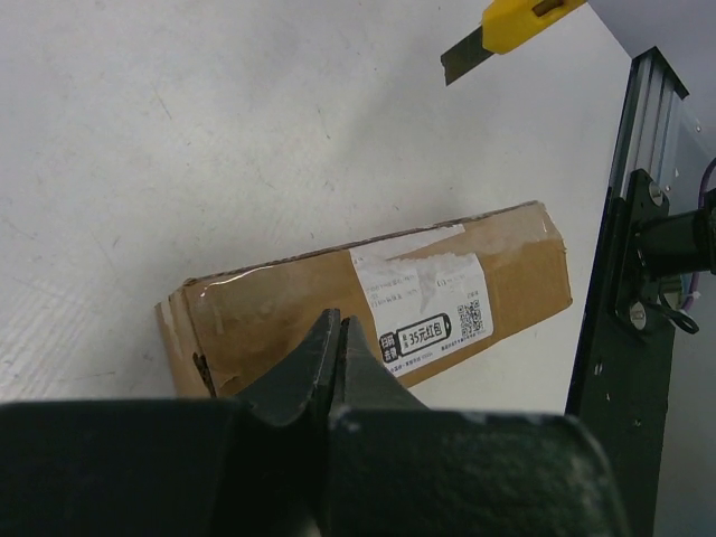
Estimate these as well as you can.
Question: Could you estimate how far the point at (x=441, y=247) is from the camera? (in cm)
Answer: 22.8 cm.

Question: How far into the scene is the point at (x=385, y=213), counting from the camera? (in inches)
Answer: 12.0 in.

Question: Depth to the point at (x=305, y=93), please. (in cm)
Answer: 28.8 cm.

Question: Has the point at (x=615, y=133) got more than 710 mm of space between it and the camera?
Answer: Nope.

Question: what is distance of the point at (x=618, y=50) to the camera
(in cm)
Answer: 53.8 cm.

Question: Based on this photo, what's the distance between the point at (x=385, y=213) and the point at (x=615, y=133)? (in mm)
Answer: 359 mm.

